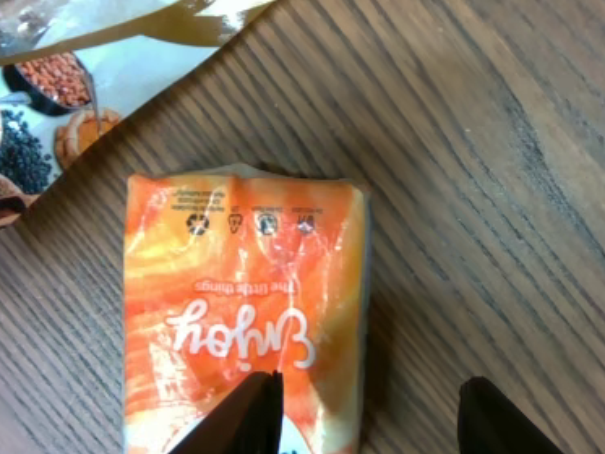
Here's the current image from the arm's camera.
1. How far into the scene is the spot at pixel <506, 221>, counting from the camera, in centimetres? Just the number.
13
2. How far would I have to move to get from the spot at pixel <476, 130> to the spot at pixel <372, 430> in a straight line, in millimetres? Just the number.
82
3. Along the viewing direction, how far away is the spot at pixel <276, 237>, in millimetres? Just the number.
110
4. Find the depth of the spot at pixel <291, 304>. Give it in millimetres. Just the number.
112
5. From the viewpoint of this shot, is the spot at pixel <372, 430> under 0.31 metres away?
Yes.
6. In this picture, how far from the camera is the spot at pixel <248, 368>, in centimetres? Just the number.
12
